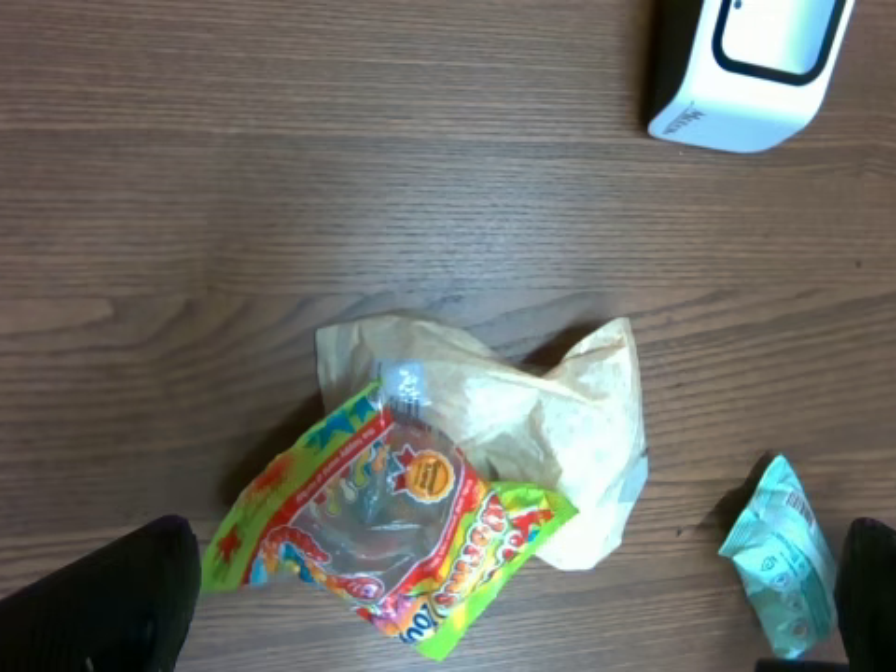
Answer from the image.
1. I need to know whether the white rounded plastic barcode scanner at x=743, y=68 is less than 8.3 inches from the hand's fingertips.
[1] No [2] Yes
1
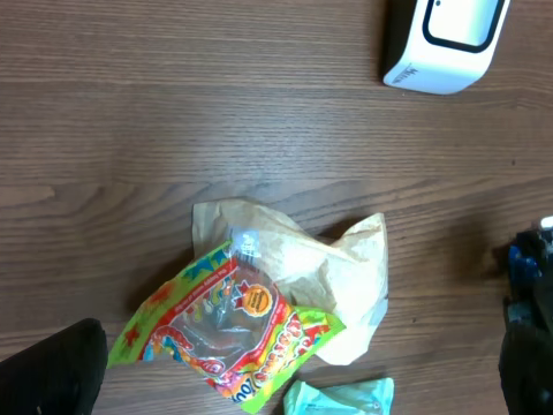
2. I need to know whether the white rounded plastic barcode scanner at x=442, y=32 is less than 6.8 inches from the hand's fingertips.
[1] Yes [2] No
2
